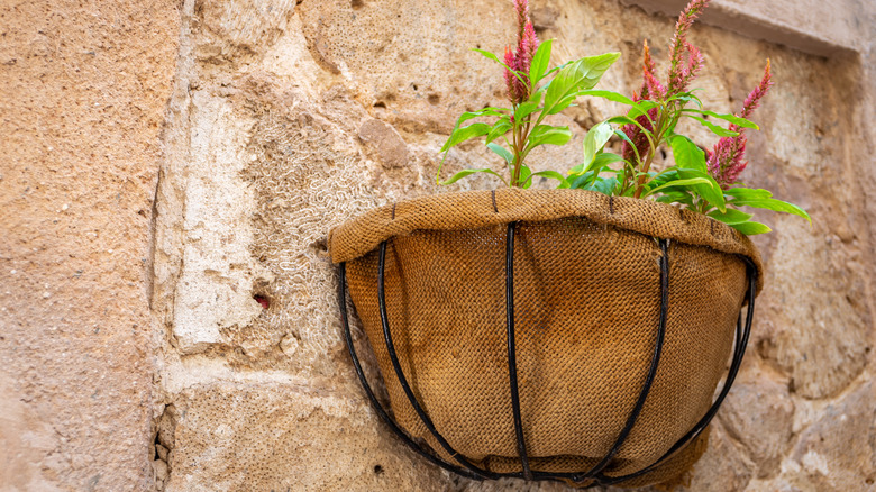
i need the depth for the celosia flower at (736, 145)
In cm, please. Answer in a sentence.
From the viewpoint of this photo, the celosia flower at (736, 145) is 93.2 cm away.
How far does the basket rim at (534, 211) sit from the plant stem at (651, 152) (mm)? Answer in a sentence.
Going straight from the plant stem at (651, 152) to the basket rim at (534, 211) covers 155 mm.
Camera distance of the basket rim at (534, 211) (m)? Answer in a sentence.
From where the picture was taken, the basket rim at (534, 211) is about 0.839 m away.
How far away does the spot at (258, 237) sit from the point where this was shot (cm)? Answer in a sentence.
From the viewpoint of this photo, the spot at (258, 237) is 96.1 cm away.
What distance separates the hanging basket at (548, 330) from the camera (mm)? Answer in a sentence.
In this image, the depth of the hanging basket at (548, 330) is roughly 879 mm.
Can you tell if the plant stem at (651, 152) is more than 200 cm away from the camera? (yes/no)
no
